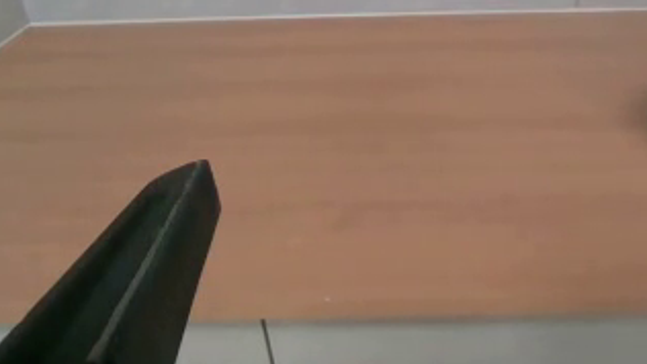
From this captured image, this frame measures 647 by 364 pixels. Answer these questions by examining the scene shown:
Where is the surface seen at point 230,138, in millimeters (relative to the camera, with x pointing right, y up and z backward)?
(-88, 43, -674)

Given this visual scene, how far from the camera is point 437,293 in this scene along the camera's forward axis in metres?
0.453

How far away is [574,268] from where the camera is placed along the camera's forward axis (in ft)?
1.498

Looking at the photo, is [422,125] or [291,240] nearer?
[291,240]

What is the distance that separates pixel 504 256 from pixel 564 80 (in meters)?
0.329

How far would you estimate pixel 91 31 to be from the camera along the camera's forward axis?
3.226 ft

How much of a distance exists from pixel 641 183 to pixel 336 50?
436 millimetres

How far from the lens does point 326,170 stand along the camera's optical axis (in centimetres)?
60.4

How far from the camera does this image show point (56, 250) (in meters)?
0.541

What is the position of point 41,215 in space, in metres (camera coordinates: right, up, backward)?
(-0.231, -0.029, -0.586)

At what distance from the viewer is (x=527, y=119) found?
653 mm

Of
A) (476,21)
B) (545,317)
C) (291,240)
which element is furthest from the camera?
(476,21)

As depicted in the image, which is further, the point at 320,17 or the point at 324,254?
the point at 320,17

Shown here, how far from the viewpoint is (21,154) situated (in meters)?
0.682

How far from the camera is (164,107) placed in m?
0.747

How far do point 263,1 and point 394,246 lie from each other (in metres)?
0.577

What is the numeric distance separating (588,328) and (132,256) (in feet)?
1.327

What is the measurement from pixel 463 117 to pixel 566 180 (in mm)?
151

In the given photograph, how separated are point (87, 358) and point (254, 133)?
0.590 metres

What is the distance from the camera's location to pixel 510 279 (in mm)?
456

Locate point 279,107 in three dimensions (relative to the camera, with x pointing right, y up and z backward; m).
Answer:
(-0.044, 0.079, -0.724)

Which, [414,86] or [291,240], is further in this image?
[414,86]

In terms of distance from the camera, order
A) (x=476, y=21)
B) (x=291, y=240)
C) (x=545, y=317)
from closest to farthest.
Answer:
(x=545, y=317), (x=291, y=240), (x=476, y=21)
